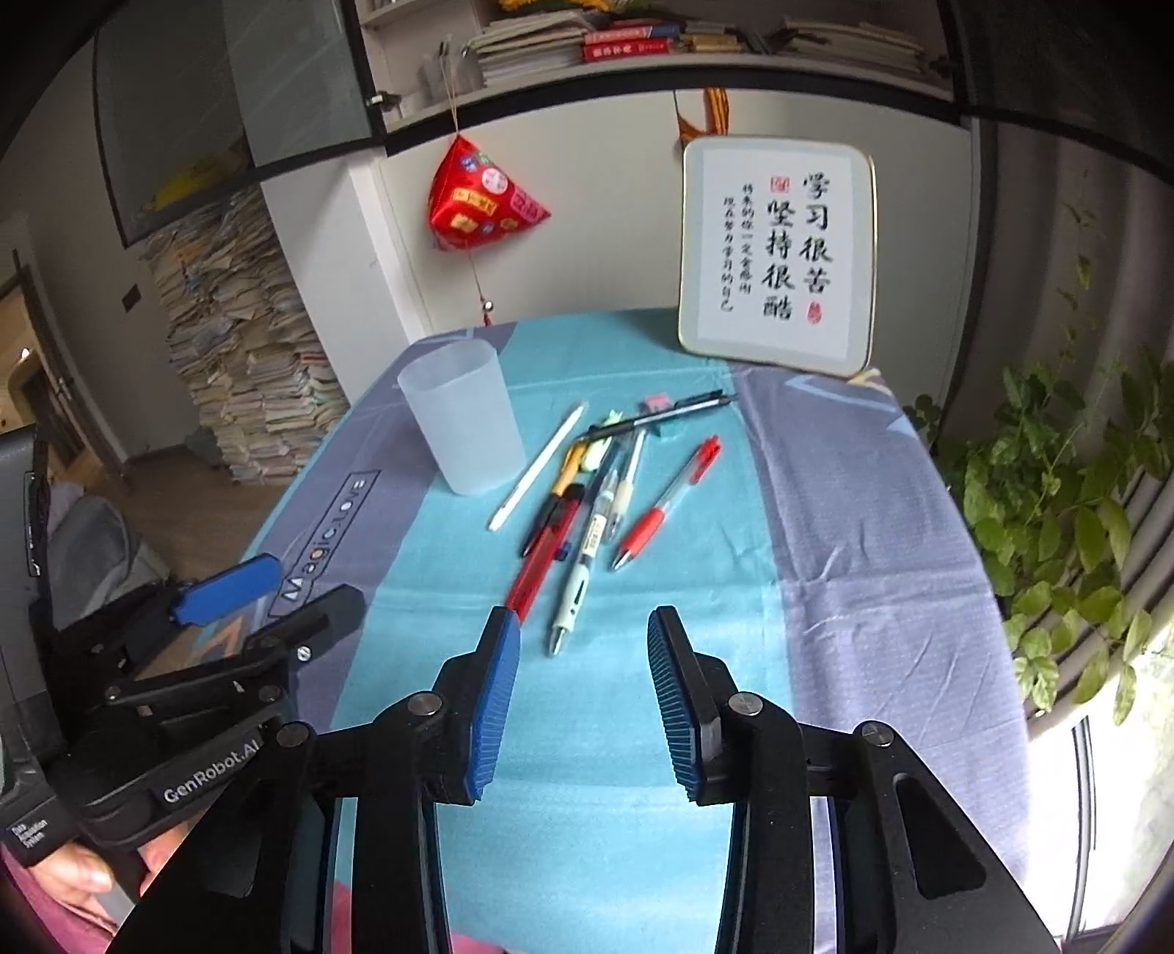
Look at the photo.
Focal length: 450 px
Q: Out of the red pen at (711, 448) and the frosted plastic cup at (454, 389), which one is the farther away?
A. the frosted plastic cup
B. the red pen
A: B. the red pen
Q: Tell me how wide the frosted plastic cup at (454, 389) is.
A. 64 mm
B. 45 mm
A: A. 64 mm
